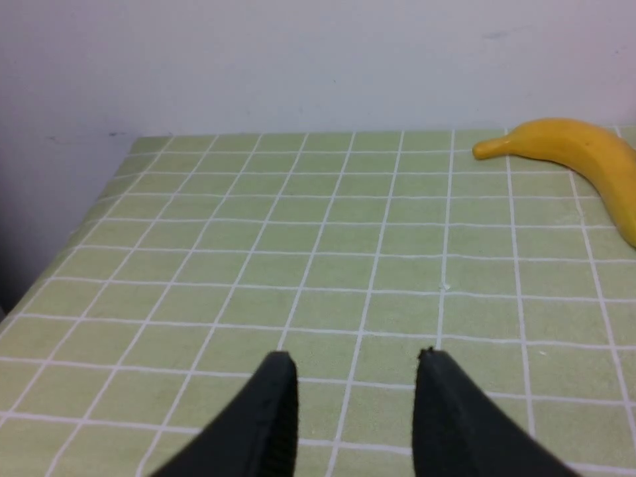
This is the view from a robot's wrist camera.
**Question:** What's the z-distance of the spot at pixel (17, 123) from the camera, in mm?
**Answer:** ~631 mm

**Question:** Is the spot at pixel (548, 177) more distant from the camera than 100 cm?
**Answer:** no

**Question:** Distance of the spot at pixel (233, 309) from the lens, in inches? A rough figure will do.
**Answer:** ~15 in

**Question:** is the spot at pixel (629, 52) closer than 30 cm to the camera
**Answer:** no

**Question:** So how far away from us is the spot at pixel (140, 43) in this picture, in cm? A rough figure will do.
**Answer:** ~55 cm

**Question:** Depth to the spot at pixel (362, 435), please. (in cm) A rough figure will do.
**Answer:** ~29 cm

